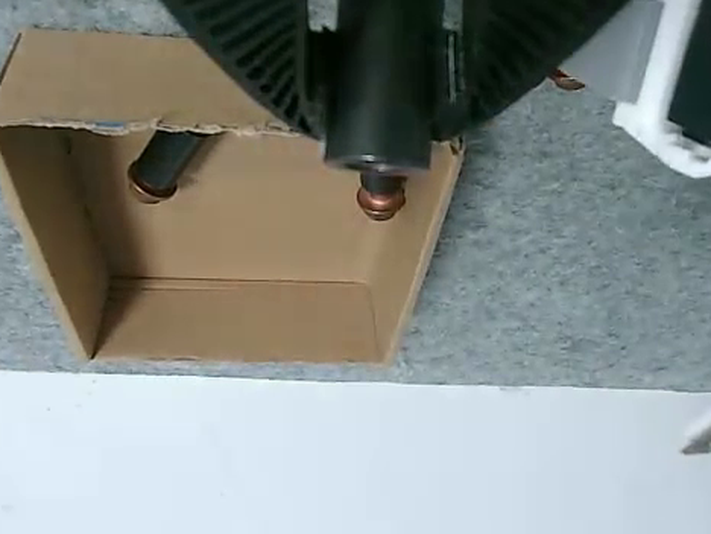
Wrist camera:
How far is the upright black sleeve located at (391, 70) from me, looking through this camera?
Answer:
115 mm
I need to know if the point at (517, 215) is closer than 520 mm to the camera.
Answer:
yep
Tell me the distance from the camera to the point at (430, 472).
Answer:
454 mm
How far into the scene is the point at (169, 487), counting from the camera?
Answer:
424 mm
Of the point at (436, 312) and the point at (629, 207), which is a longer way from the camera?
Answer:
the point at (436, 312)
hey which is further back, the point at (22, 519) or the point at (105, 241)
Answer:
the point at (22, 519)
